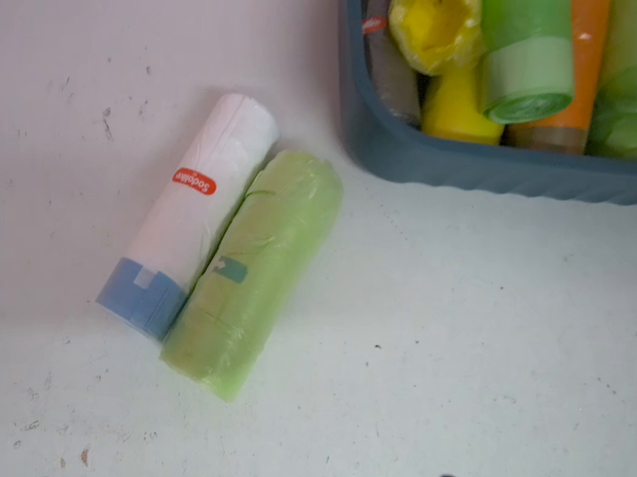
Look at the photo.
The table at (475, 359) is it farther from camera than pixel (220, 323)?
yes

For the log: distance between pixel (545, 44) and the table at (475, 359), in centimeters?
roughly 17.1 cm

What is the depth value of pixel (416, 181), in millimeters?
It's roughly 284 mm from the lens.

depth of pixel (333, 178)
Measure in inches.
Approximately 9.4 in.

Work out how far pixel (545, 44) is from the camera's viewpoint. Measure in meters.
Estimated at 0.253 m.

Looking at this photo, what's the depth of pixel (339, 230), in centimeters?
That's 28.2 cm.

